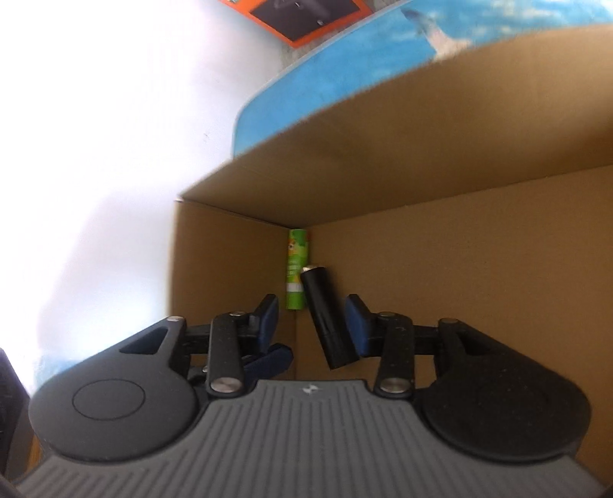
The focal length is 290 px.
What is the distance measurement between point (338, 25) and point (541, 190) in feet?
3.825

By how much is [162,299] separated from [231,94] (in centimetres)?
78.1

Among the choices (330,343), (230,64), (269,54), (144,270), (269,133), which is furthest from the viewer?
(269,54)

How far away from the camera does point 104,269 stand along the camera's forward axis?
631 mm

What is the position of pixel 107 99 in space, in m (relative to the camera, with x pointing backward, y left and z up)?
(-0.630, 0.618, 0.410)

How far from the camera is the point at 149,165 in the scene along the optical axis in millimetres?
747

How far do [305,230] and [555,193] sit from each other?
21.2 cm

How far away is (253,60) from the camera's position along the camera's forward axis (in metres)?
1.059

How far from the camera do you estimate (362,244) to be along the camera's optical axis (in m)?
0.230

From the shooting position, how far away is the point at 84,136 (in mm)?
586

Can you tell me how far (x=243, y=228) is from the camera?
0.232 metres

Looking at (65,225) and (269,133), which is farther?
(65,225)

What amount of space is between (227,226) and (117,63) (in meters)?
0.884

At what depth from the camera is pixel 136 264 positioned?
2.308ft

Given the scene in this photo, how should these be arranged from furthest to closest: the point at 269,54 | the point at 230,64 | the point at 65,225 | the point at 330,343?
the point at 269,54 > the point at 230,64 > the point at 65,225 > the point at 330,343

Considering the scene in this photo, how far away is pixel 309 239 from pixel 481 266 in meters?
0.155

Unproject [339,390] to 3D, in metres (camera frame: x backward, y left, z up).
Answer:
(-0.056, -0.006, -0.034)

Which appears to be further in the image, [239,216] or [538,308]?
[239,216]

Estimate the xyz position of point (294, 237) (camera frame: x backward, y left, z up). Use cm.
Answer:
(-26.1, 1.5, -0.3)

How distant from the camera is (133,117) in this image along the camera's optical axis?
0.700m

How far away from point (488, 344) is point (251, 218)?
205mm

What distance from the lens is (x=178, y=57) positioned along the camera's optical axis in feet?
2.638

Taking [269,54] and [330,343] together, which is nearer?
[330,343]
